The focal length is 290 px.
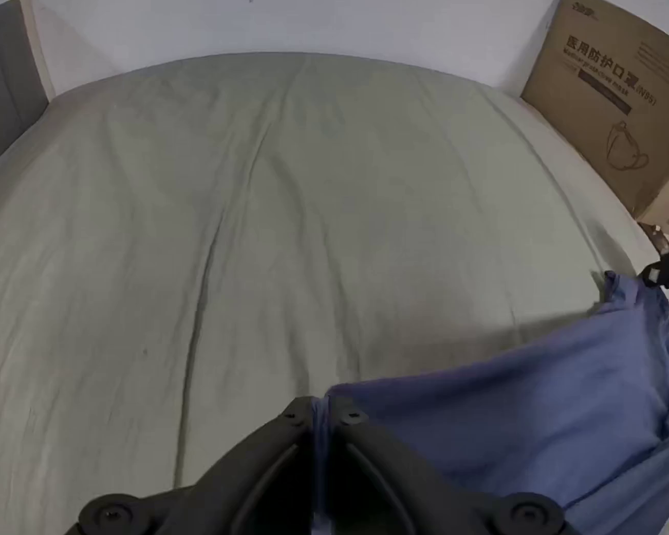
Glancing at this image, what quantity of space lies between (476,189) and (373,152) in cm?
14.0

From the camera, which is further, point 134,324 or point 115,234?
point 115,234

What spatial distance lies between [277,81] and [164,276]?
1.434 ft

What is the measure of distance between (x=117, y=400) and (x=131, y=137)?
35.7 centimetres

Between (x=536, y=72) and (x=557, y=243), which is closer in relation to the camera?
(x=557, y=243)

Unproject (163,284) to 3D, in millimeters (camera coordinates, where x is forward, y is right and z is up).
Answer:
(206, -136, -12)

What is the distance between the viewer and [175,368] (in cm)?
17.1

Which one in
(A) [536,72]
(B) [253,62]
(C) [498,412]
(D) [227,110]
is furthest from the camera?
(A) [536,72]

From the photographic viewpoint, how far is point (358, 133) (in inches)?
14.69

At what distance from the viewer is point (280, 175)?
29.8cm

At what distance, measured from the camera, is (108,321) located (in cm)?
17.9

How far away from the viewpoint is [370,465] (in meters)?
0.064

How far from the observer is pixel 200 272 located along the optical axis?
8.54 inches

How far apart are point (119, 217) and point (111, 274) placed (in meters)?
0.071

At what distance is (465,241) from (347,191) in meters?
0.131

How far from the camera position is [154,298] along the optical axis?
0.198 metres

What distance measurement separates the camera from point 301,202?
0.906 ft

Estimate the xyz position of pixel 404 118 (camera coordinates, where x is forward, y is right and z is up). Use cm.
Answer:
(43.0, 11.5, 24.3)

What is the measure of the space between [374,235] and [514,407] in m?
0.192

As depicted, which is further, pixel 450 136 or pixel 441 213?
pixel 450 136

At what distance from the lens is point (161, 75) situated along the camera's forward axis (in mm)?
483

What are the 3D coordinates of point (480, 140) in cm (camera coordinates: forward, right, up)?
(43.8, 25.2, 22.0)

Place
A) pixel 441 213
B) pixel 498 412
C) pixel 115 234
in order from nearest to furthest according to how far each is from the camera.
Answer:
pixel 498 412, pixel 115 234, pixel 441 213
